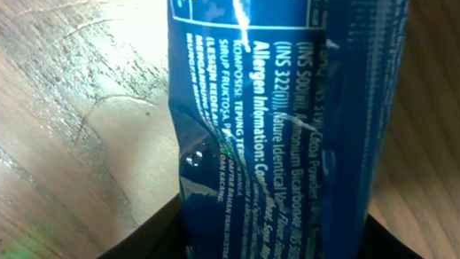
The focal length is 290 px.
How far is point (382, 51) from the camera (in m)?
0.042
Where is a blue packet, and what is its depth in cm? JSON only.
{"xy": [287, 7], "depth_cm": 3.8}
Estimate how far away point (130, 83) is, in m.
0.085
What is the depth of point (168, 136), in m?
0.092
